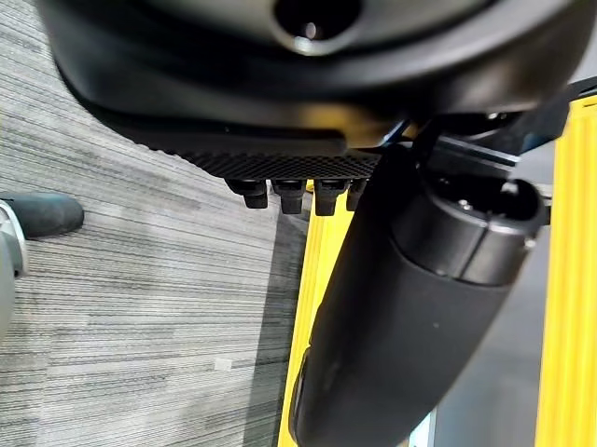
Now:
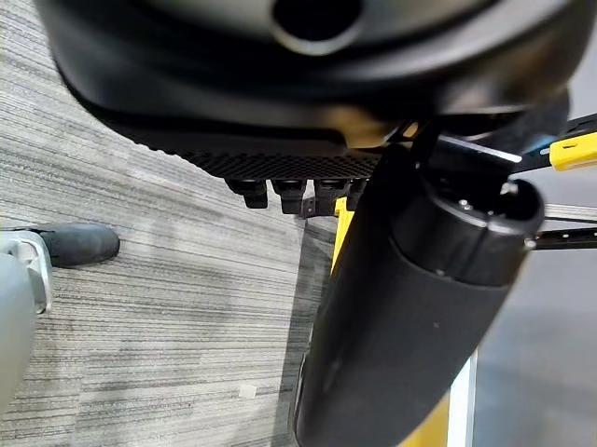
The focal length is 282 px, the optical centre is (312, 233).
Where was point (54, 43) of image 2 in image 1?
on the gripper
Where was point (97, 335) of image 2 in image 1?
[63, 309]
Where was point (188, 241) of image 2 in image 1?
[158, 214]
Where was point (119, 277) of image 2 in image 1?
[85, 249]
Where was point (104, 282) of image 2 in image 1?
[69, 255]
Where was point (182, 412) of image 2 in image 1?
[156, 385]
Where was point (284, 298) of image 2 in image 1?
[260, 274]
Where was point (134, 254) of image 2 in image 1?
[100, 226]
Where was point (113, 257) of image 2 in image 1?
[77, 229]
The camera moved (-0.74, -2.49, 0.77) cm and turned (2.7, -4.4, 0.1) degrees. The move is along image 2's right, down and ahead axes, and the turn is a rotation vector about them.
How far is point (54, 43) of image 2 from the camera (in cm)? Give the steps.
Same point in image 1: it moves with the camera, so can't triangulate
Estimated depth ≈ 4.6 cm
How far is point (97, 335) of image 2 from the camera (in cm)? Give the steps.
Same point in image 1: (63, 309)
Lens distortion: small
Without the rotation = (63, 309) rotated by (-2.7, 4.4, -0.1) degrees = (96, 319)
Disparity in y = 319 - 335 = -16 px
Pixels from centre = 319 - 233 = 86 px
Depth = (focal length · move down - pixels from centre · move ahead) / disparity = (282 · (-2.49) - 86 · 0.77) / (-16) = (-702.18 - 66.22) / (-16) = -768.4 / (-16) = 48.0 cm
